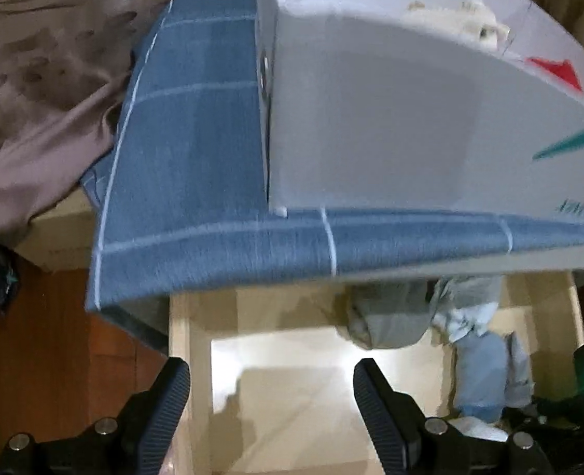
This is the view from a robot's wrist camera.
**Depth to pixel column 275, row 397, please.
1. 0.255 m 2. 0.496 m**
1

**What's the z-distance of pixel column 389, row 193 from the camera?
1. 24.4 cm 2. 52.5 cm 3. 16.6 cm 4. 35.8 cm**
3

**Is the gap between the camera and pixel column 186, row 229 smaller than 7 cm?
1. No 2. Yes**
1

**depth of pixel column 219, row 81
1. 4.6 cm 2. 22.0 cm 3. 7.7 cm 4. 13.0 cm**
2

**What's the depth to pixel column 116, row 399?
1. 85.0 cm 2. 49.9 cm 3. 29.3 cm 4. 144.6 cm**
2

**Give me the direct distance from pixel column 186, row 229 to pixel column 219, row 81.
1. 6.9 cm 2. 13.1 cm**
2

